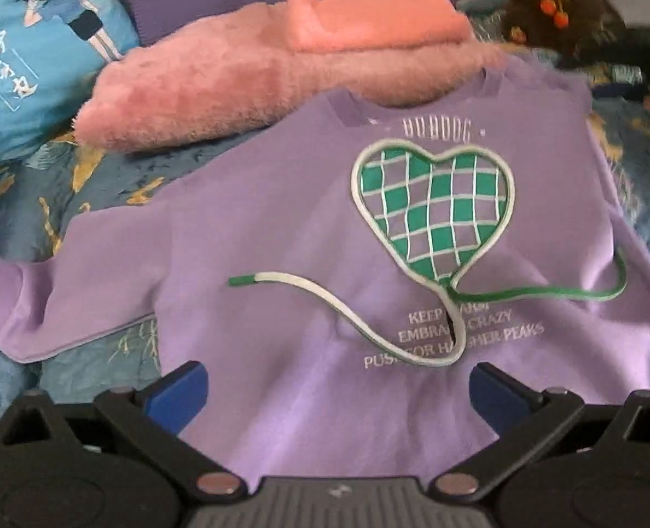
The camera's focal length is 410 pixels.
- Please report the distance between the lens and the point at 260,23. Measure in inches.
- The camera is 16.1 inches from the point at 260,23.
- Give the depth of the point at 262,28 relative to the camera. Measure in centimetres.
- Maybe 39.5 centimetres.
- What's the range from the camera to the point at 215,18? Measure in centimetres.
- The camera is 43.2 centimetres from the point at 215,18.
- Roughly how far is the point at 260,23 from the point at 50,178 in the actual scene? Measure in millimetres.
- ~328 millimetres
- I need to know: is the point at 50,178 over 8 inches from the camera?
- Yes.
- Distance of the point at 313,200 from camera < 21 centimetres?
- No.
